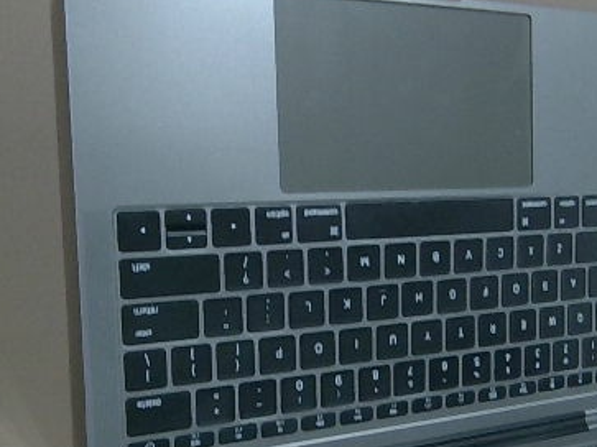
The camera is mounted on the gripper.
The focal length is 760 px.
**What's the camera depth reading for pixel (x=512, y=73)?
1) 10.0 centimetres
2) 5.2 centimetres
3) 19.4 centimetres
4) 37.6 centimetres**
4)

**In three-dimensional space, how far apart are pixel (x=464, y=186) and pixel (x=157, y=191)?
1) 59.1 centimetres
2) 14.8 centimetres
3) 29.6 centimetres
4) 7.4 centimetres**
2)

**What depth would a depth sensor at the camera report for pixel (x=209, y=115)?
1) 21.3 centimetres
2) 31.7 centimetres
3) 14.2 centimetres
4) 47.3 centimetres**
2)

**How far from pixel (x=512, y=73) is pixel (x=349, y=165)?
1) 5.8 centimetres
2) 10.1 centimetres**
2)

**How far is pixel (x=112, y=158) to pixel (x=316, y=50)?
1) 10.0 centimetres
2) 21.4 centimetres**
1)

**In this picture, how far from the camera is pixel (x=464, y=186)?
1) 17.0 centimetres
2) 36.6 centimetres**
2)

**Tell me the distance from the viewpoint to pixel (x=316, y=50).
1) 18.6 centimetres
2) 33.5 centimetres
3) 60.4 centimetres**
2)

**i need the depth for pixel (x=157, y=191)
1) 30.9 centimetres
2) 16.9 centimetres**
1)

